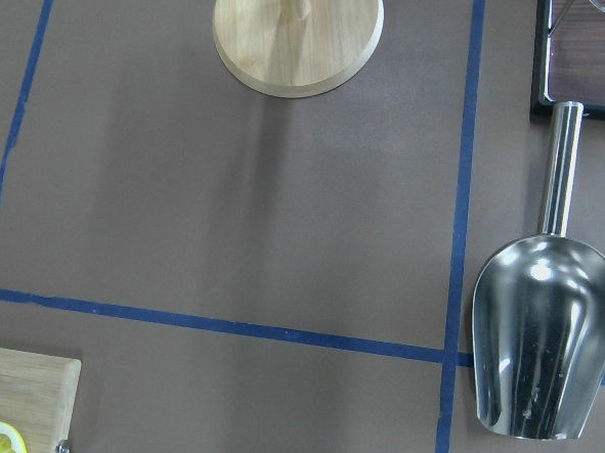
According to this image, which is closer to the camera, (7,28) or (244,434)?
(244,434)

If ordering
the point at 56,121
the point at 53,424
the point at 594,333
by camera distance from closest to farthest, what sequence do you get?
the point at 594,333, the point at 53,424, the point at 56,121

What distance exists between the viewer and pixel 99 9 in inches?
17.63

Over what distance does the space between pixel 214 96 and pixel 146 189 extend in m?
0.102

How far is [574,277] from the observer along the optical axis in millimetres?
326

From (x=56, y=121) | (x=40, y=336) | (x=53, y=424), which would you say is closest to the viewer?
(x=53, y=424)

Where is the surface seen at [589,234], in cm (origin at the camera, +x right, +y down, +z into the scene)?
(22.4, 0.6, 37.2)

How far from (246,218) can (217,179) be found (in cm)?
4.3

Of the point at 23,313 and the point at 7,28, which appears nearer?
the point at 23,313

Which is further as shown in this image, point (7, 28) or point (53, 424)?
point (7, 28)

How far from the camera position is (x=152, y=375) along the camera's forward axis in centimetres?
37.8

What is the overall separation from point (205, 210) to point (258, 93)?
114 millimetres

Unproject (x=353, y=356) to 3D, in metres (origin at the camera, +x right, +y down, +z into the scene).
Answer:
(0.040, 0.101, 0.368)

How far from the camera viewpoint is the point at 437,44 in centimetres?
41.2

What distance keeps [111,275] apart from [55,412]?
0.113 m

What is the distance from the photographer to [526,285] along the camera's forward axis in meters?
0.335

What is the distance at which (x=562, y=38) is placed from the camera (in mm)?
397

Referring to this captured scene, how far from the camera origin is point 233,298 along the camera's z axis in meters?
0.385

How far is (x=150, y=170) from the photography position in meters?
0.412

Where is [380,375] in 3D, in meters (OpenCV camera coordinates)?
(0.060, 0.115, 0.364)

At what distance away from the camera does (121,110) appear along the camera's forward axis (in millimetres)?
425

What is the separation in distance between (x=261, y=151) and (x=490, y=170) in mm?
190

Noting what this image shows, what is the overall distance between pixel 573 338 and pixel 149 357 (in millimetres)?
316
